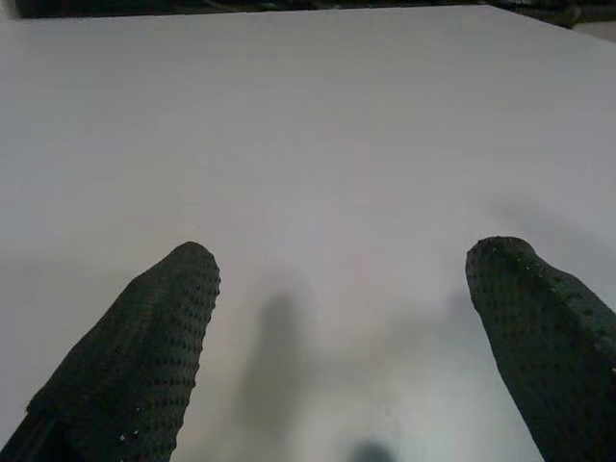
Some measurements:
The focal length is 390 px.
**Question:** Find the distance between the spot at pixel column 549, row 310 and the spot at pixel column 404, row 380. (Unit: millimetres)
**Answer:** 88 millimetres

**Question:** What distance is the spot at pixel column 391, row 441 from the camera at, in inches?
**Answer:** 5.2 inches

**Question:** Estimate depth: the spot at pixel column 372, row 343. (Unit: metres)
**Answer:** 0.157 metres

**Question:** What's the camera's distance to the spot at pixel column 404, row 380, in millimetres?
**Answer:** 147 millimetres

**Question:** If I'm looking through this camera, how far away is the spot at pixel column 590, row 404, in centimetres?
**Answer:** 6.0 centimetres

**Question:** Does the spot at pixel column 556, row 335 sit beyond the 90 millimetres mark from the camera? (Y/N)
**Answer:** N

